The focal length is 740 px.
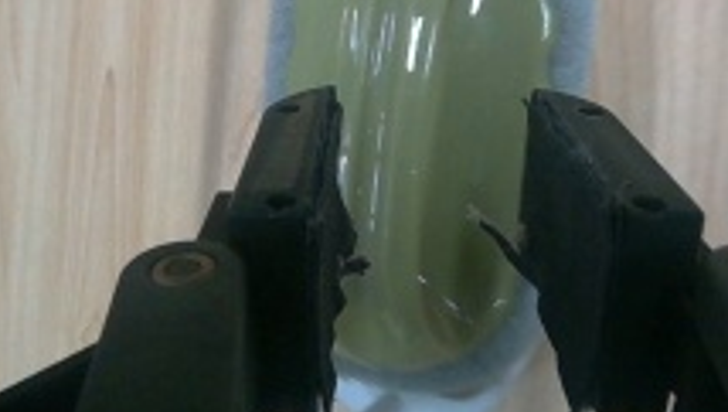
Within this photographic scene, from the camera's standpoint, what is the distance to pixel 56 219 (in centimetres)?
28.6

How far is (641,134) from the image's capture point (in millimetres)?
195

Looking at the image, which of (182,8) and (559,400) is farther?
(182,8)

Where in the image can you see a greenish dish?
(433, 114)

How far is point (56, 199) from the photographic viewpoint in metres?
0.285

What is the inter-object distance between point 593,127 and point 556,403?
0.464ft

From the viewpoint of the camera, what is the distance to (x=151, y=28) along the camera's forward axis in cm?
25.6

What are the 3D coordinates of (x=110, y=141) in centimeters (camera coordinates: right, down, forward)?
(-9.3, -2.4, 27.0)

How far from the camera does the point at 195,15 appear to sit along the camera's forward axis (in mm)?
248

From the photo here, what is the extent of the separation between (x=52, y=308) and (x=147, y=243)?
2.19 inches

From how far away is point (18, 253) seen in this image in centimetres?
29.6

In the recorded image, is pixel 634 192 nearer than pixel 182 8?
Yes

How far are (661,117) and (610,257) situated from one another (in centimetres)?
13.2

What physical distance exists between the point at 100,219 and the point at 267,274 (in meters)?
0.219

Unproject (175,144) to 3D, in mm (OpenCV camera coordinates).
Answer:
(-66, -22, 258)

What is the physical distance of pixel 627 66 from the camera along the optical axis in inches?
7.65

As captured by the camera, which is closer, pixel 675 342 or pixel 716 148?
pixel 675 342

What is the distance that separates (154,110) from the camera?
10.23 inches
